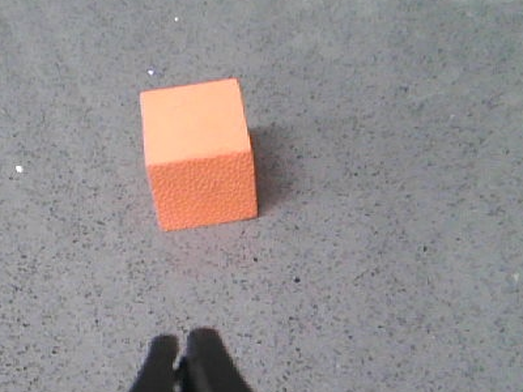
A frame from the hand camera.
<question>How far ahead of the fingertips is the orange cube, measured along the gripper's pointing direction in cm?</question>
<answer>24.3</answer>
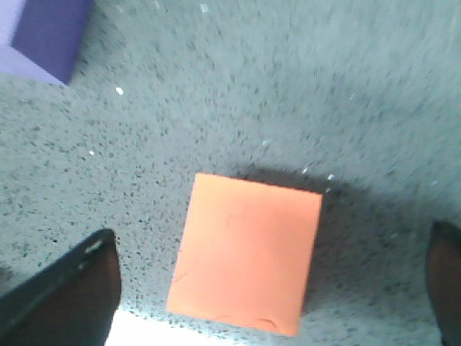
<question>How far ahead of the fingertips is the orange cube at (249, 233), measured along the gripper's pointing direction in cm?</question>
<answer>7.4</answer>
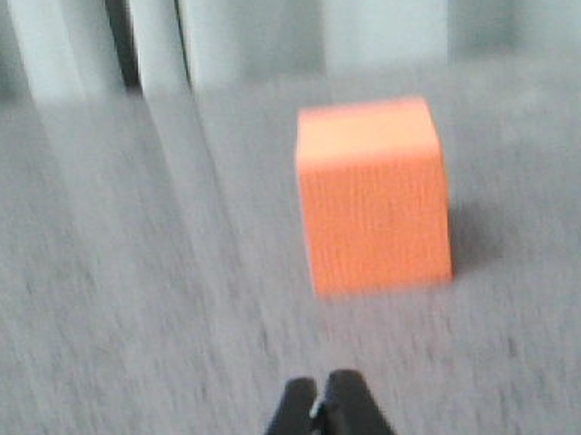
<question>How far ahead of the fingertips is the orange cube, measured along the gripper's pointing direction in cm?</question>
<answer>18.5</answer>
